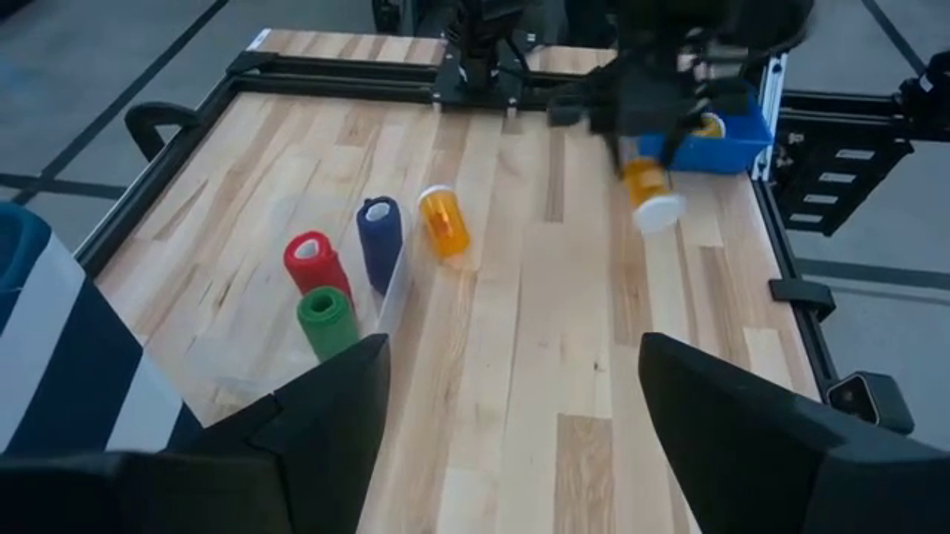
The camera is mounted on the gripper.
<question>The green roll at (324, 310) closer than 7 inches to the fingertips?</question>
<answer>no</answer>
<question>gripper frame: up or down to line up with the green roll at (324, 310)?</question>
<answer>down</answer>
